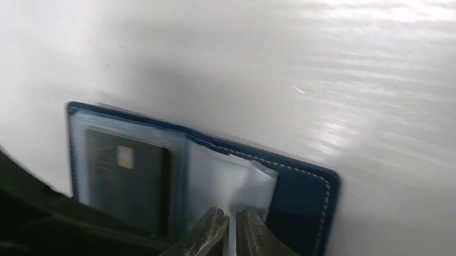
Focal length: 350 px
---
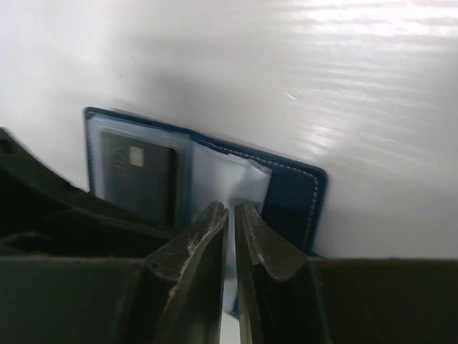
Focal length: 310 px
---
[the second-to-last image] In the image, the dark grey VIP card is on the left.
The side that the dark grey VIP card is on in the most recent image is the left.
